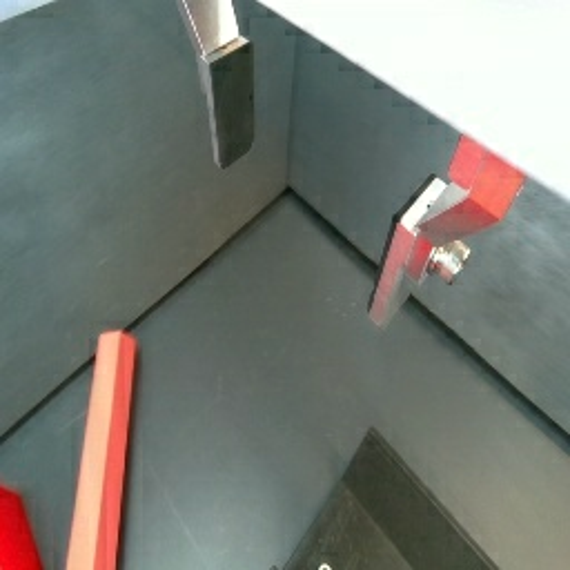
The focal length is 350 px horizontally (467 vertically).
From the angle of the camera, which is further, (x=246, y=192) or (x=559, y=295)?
(x=246, y=192)

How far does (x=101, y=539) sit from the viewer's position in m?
0.231

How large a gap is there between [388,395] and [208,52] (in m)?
0.256

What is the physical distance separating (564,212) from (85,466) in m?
0.398

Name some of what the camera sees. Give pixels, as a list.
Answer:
- board [12, 526]

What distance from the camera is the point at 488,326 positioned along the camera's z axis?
1.003 ft

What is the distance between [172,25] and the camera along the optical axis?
1.095 ft

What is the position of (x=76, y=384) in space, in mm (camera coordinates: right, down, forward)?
(-179, 65, 308)

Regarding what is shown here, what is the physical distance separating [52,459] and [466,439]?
337mm

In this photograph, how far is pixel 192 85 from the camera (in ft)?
1.135

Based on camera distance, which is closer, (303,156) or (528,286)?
(528,286)

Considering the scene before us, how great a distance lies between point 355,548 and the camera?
0.800 ft

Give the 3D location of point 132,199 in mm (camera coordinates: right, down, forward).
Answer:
(-135, -61, 323)

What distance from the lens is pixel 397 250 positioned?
11.1 centimetres

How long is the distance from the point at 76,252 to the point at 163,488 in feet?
0.550

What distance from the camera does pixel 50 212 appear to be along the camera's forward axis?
0.952ft

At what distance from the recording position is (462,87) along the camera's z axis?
67 millimetres

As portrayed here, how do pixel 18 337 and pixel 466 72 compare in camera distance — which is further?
pixel 18 337
